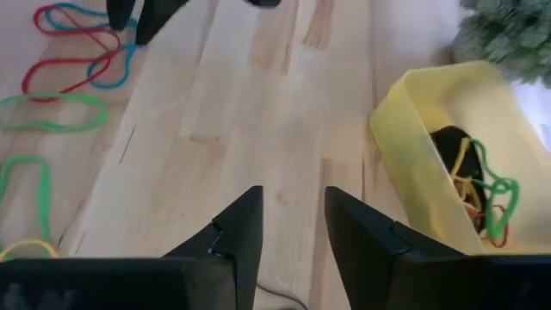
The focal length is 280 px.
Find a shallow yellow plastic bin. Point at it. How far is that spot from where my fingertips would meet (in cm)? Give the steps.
Where the fingertips would meet: at (300, 201), depth ≈ 10.9 cm
Shallow yellow plastic bin: at (458, 95), depth ≈ 30.9 cm
Forward = object depth - fingertip depth = 30.9 - 10.9 = 20.0 cm
Right of the fingertips ≈ 19.5 cm
Down from the fingertips ≈ -8.3 cm
Straight-line distance = √(forward² + right² + down²) = √(20.0² + 19.5² + (-8.3)²) = 29.1 cm
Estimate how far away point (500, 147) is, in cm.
28.5
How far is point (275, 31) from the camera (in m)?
0.305
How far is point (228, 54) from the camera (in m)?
0.279
